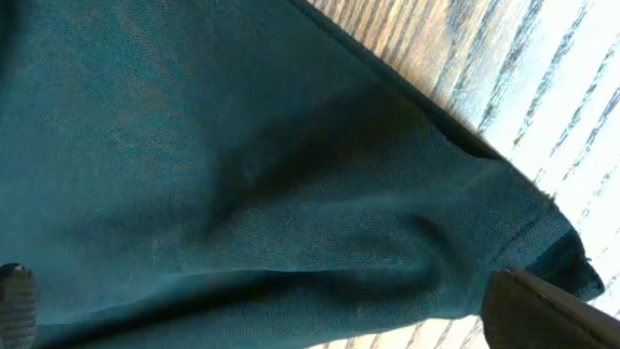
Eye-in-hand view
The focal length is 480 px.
- the 3d offset from hand to the fabric at pixel 88,110 in hand frame
Measure in inches. A rough figure will do. Leave out the unit. Count right and up and forward as positive.
= -2, 0, 3
